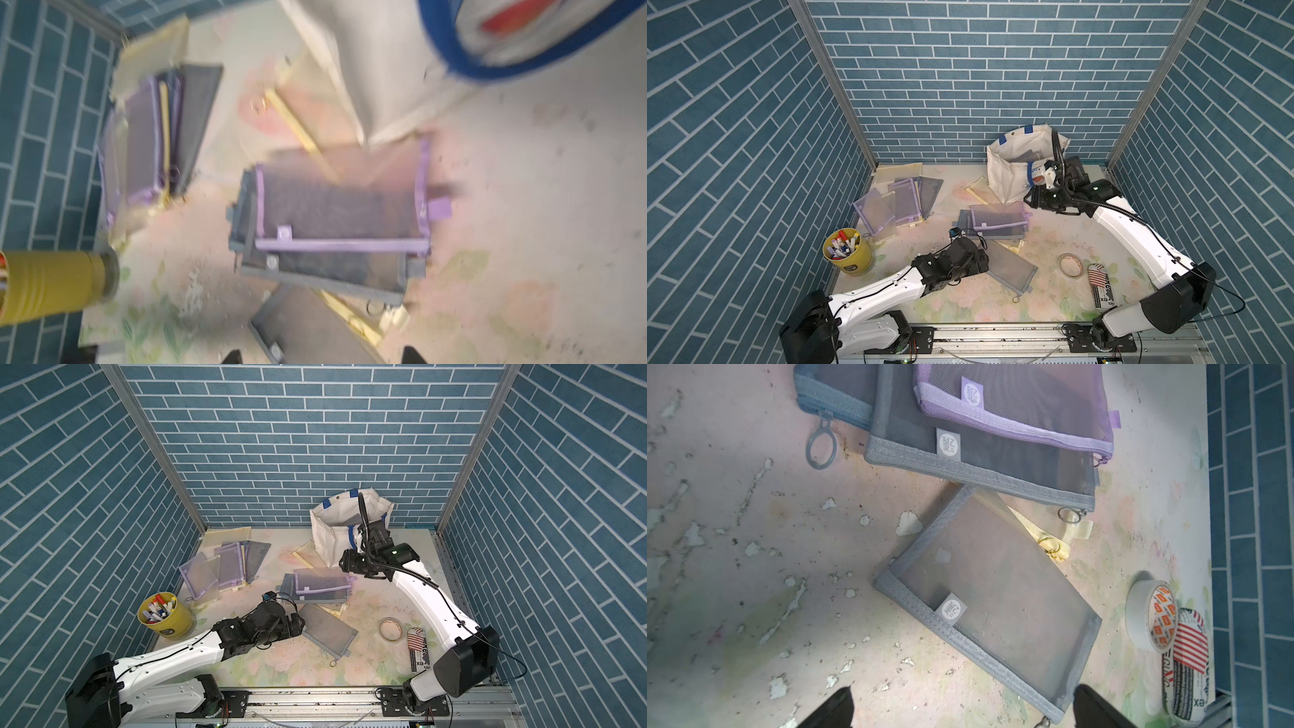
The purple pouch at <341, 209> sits 0.26 meters from the gripper's fingertips.
